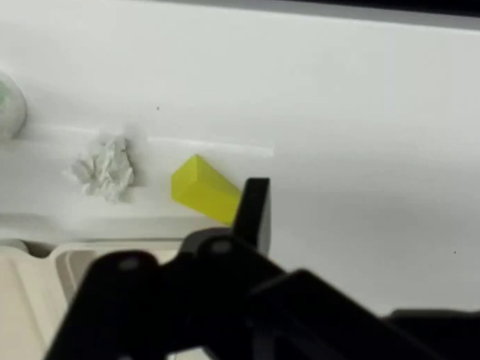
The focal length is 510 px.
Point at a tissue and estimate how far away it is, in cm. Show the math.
Position in the image: (99, 170)
Endpoints: (83, 192), (127, 155)
Apparent span = sqrt((127 - 83)^2 + (192 - 155)^2) = 57 px
True span: about 4.2 cm
Distance from the camera = focal length * true span / apparent span = 510 * 4.2 / 57 = 37.6 cm
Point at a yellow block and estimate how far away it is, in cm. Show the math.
Position in the image: (205, 191)
Endpoints: (196, 210), (215, 170)
Apparent span = sqrt((215 - 196)^2 + (210 - 170)^2) = 44 px
True span: about 3.3 cm
Distance from the camera = focal length * true span / apparent span = 510 * 3.3 / 44 = 38.2 cm
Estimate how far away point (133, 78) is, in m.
0.358
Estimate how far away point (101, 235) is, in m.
0.418
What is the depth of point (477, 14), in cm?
36.9
